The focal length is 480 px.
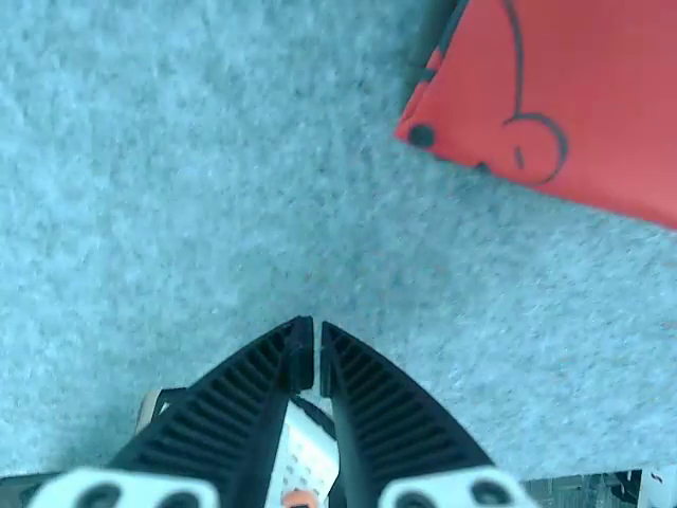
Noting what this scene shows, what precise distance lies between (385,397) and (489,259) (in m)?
0.13

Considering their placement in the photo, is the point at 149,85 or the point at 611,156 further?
the point at 149,85

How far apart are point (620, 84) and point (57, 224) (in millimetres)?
231

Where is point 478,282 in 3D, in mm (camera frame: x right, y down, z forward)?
(61, 13, 225)

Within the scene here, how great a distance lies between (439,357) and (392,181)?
0.10 meters

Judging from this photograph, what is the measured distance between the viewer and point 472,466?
82mm

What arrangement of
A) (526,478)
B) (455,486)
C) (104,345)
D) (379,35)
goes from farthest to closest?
(526,478)
(104,345)
(379,35)
(455,486)

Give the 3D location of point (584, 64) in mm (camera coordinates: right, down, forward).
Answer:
(72, -58, 146)

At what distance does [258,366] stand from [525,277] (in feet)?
0.50

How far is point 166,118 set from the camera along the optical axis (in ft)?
0.64

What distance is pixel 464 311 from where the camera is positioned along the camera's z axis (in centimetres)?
23.2

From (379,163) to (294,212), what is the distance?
0.142 ft

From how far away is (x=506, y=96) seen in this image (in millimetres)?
152

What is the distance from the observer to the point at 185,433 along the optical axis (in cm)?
8.7

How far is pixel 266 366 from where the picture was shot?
0.11 metres

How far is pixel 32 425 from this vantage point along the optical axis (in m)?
0.27

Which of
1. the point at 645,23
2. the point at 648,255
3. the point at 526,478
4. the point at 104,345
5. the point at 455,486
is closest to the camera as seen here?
the point at 455,486

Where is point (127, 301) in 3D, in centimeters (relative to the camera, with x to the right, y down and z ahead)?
(-10.8, 2.3, 23.3)

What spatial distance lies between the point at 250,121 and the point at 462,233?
0.10 meters

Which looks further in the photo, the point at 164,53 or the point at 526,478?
the point at 526,478

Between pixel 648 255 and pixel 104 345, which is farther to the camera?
pixel 104 345

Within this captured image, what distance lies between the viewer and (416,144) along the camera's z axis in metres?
0.16

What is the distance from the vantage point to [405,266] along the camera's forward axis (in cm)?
22.2
